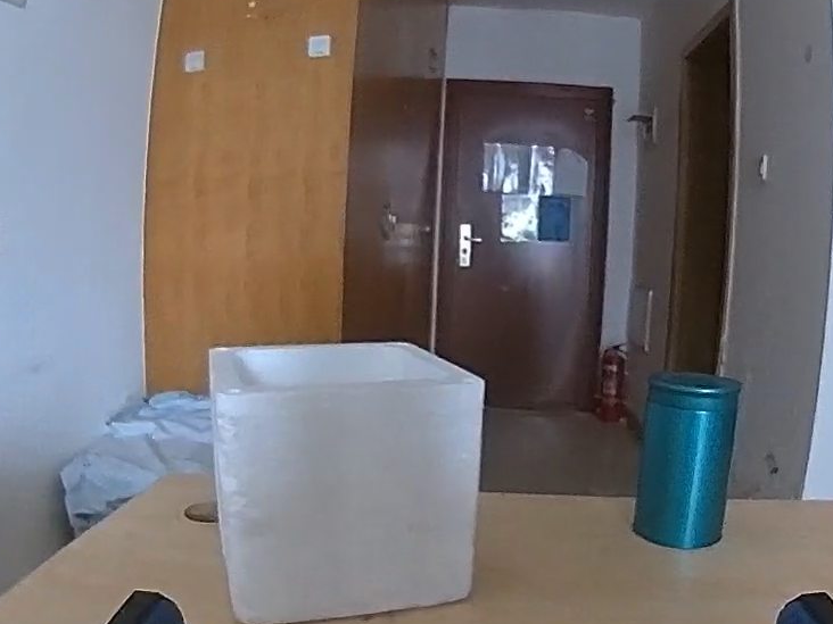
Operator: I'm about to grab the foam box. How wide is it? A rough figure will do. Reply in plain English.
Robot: The real width of the foam box is roughly 17 cm.
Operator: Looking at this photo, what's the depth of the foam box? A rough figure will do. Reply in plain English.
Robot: The foam box has a depth from the camera of 42 cm.
